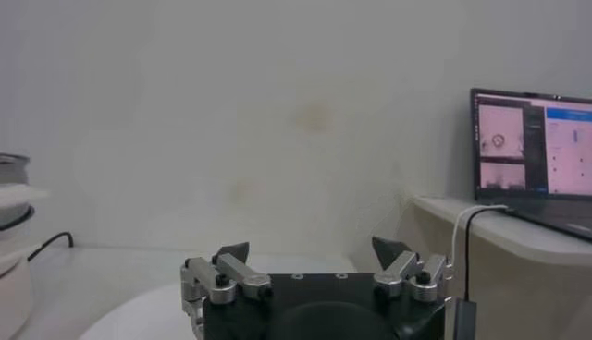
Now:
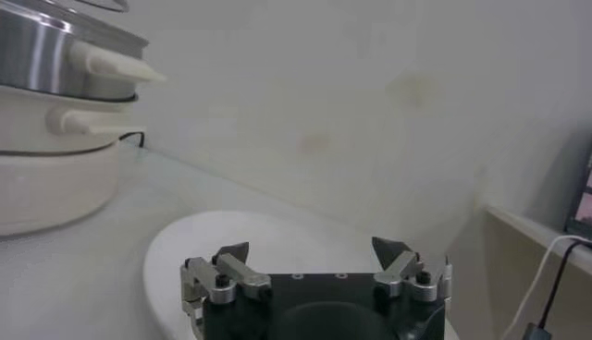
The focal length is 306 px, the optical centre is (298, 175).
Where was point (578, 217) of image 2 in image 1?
[483, 185]
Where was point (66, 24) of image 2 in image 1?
out of view
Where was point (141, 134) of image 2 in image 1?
[66, 234]
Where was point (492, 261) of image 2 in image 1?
[434, 243]
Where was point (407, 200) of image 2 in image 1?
[340, 214]
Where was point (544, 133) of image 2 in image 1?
[434, 120]
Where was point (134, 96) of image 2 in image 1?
[29, 211]
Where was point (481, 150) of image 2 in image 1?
[388, 150]
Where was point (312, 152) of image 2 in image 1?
[239, 199]
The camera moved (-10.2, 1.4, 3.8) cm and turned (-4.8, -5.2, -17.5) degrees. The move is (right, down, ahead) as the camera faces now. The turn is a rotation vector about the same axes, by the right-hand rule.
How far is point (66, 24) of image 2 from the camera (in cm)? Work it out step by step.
Same point in image 1: out of view, so can't triangulate
Estimated depth ~ 25.7 cm
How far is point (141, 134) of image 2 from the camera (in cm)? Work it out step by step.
Same point in image 1: (66, 234)
Lens distortion: small
Without the rotation = (66, 234) rotated by (4.8, 5.2, 17.5) degrees = (105, 142)
Shift in x = 105 - 141 = -36 px
Pixels from centre = 105 - 298 = -193 px
Depth = (focal length * move right - pixels from centre * move ahead) / shift = (306 * (-10.2) - (-193) * 3.8) / (-36) = (-3121.2 - (-733.4)) / (-36) = -2387.8 / (-36) = 66.3 cm
